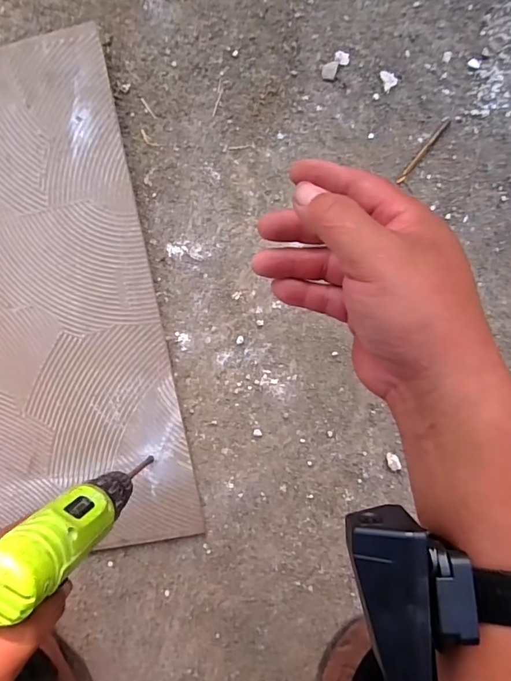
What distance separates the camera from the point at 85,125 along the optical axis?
50.3 centimetres

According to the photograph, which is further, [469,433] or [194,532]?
[194,532]

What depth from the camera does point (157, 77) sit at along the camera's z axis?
51.8cm

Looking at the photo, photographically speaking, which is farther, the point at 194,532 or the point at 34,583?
the point at 194,532

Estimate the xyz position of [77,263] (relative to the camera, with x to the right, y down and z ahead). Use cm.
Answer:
(-20.6, -8.9, 52.3)

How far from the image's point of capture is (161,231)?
53.0 cm

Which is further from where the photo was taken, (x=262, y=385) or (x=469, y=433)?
(x=262, y=385)

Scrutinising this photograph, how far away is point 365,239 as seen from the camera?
19.8cm

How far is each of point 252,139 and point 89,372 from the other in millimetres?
330

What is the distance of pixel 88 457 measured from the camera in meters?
0.546

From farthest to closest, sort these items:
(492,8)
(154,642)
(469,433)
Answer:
(154,642), (492,8), (469,433)

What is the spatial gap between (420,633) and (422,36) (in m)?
0.559

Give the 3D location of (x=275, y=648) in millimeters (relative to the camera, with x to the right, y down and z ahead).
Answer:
(24, 369, 541)

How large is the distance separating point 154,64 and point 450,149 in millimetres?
348

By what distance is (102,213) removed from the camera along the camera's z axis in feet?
1.690

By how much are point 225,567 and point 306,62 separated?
23.55 inches

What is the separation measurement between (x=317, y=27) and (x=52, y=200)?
355 mm

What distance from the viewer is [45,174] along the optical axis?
0.512 meters

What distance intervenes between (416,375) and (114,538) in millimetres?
488

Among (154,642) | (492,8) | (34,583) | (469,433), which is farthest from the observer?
(154,642)

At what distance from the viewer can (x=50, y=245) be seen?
52.1cm

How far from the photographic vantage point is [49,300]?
52.9 cm

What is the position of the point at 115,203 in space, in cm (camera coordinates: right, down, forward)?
(-15.8, -15.5, 51.1)
